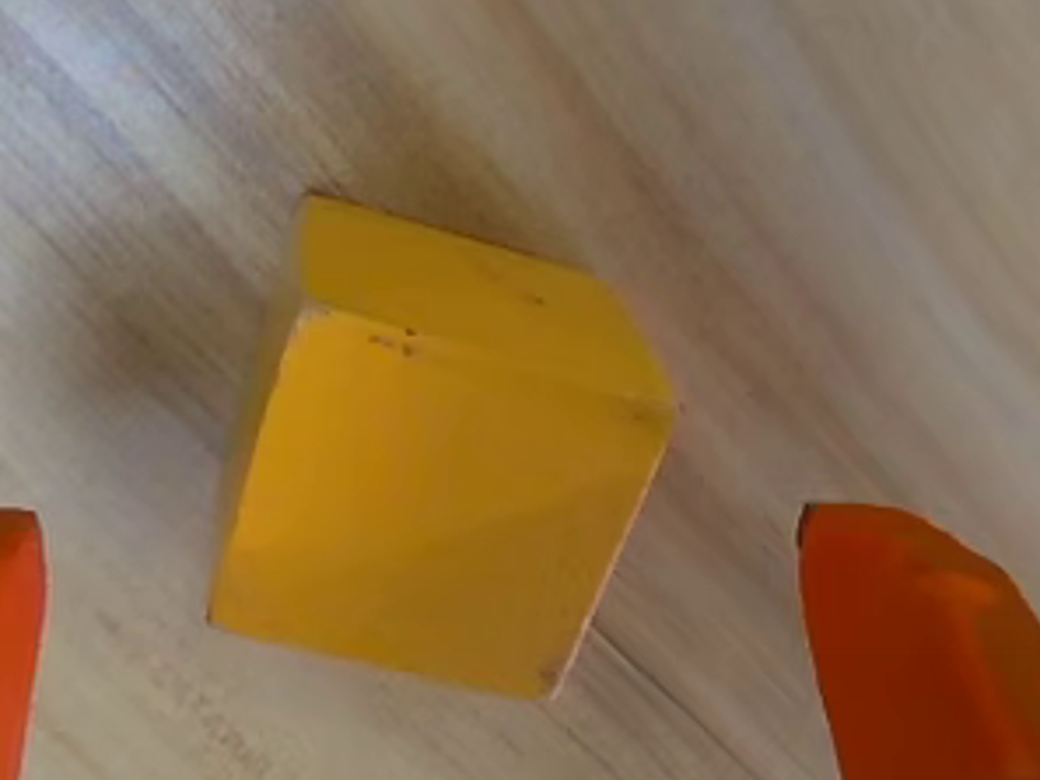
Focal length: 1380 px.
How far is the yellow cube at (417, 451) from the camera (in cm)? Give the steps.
Real size ≈ 4.1 cm
Endpoints: (249, 405), (637, 513)
Size in pixels = √((637 - 249)² + (513 - 405)²) = 403 px
Distance from the camera = focal length · real size / size in pixels = 1380 · 4.1 / 403 = 14.0 cm
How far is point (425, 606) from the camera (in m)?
0.145
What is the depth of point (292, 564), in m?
0.142
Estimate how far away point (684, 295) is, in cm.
17.4
